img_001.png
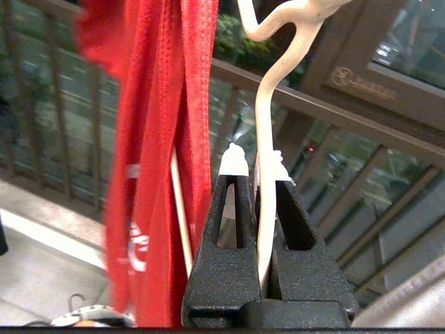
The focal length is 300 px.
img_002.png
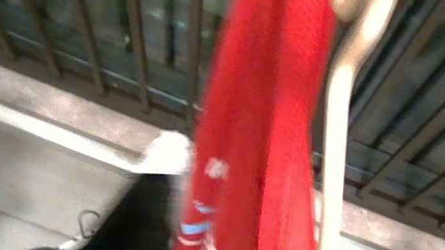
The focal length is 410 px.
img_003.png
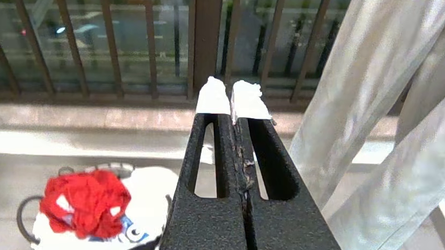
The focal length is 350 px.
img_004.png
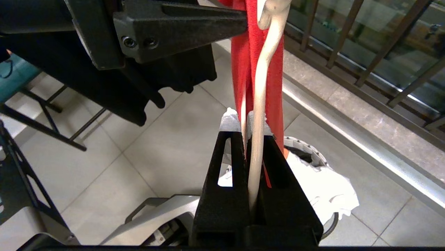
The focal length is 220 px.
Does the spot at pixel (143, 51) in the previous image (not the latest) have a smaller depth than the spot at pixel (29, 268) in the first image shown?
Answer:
yes
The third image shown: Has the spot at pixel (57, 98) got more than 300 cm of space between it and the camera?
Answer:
no
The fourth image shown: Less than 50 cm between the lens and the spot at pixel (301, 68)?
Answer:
no
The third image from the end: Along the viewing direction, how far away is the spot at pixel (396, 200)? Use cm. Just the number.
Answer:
112.0
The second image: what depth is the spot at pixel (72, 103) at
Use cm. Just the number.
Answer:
132.2
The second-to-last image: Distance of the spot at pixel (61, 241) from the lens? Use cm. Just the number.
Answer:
89.3
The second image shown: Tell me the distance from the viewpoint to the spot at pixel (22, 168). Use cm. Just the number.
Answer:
150.5
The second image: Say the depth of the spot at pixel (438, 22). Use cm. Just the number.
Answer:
66.7
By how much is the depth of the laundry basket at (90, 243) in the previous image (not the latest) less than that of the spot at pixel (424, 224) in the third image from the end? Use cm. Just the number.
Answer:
19.4
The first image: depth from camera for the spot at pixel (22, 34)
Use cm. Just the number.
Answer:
88.1
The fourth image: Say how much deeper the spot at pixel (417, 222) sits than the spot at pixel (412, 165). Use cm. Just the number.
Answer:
15.4
